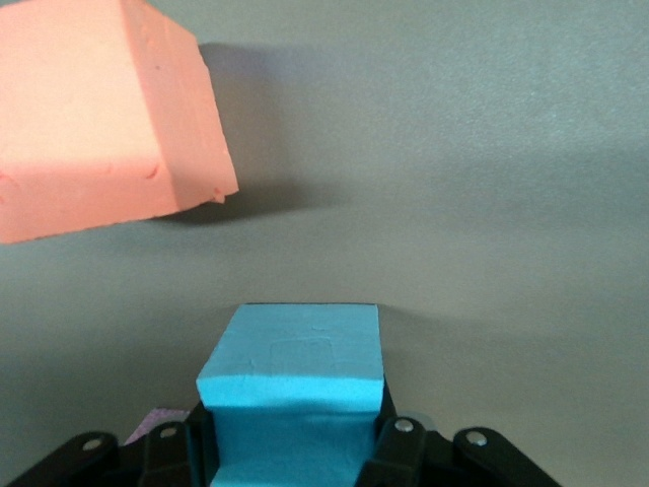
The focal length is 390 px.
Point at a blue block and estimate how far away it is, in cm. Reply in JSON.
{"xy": [289, 383], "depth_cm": 11.9}
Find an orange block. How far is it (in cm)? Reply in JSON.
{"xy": [112, 134], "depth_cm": 10.6}
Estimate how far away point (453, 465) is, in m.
0.103
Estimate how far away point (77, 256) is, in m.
0.180
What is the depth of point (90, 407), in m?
0.198
